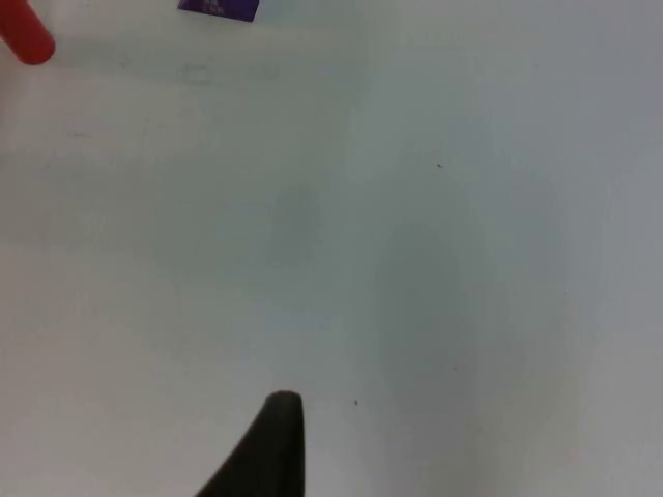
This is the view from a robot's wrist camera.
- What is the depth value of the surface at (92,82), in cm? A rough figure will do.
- It's about 46 centimeters away.
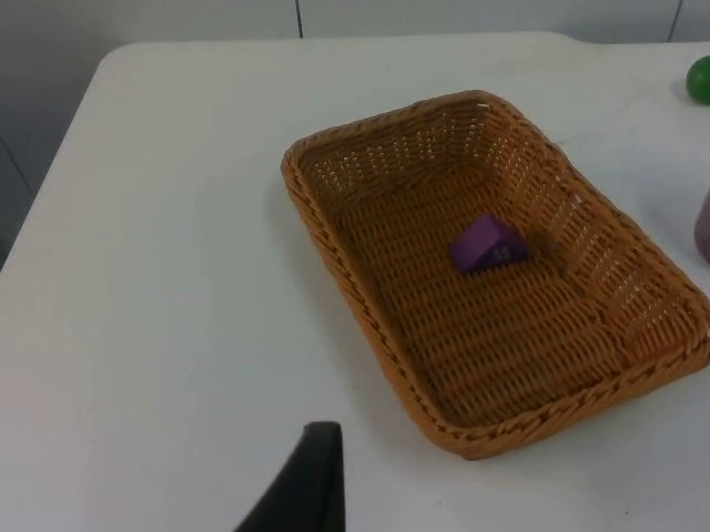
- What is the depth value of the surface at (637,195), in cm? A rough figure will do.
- It's about 58 centimeters away.
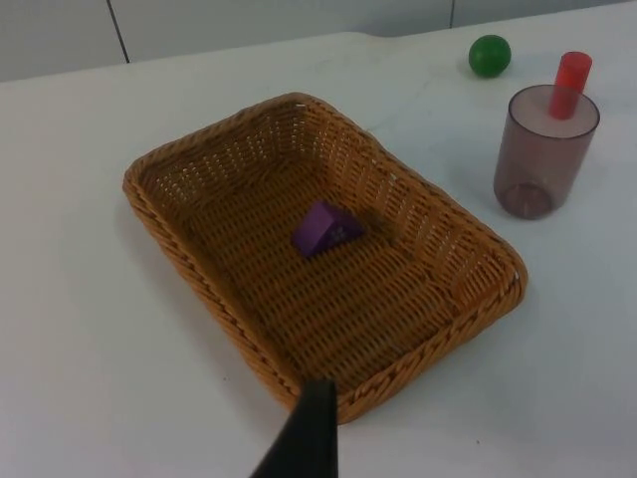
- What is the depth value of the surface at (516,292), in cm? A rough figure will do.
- It's about 43 centimeters away.
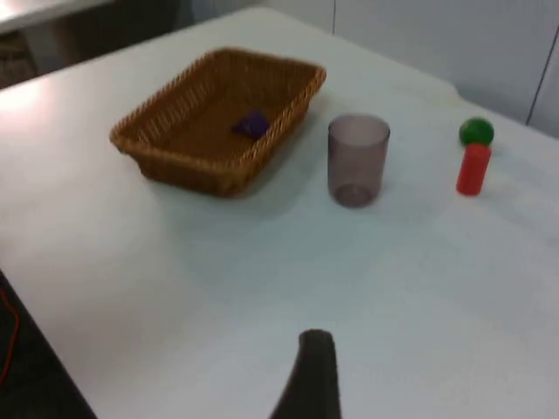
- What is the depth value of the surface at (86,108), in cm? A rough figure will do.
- It's about 84 centimeters away.
